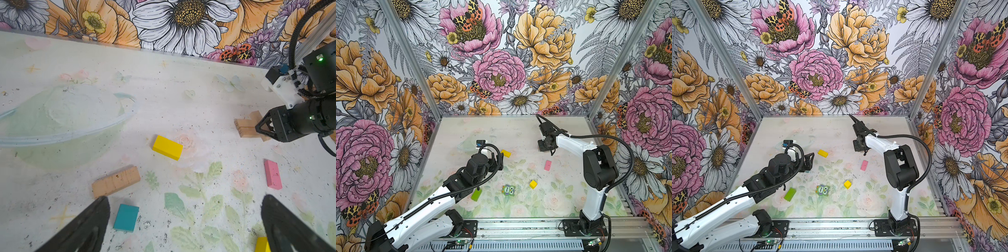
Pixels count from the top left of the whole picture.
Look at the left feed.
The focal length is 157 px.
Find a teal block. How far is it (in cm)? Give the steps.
Position in the image: (125, 217)
Endpoints: (116, 215), (136, 220)
Span in pixels = sqrt((136 - 116)^2 + (220 - 215)^2) = 21 px
Real span ≈ 3.0 cm
Distance from the camera = focal length * real span / span in pixels = 157 * 3.0 / 21 = 22.4 cm
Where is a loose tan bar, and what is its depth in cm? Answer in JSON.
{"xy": [115, 181], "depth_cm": 27.2}
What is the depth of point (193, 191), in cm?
31.7
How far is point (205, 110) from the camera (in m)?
0.46
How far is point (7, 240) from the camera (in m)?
0.21
